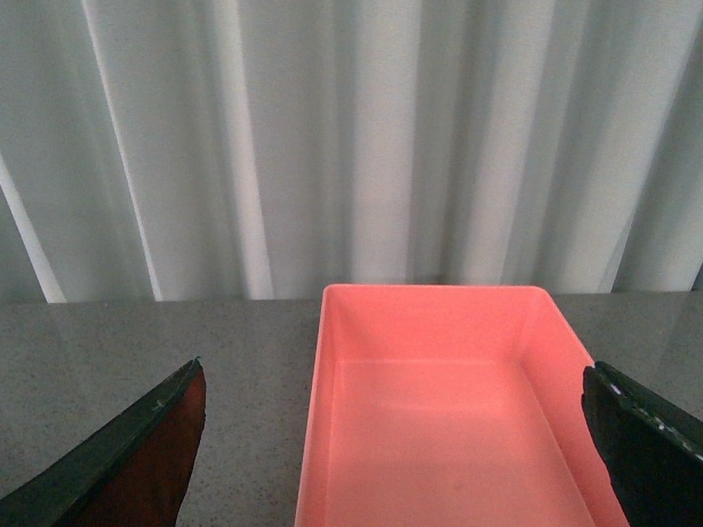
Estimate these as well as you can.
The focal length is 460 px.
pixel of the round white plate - No round white plate visible
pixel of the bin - (439,426)
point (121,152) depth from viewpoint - 0.551 m
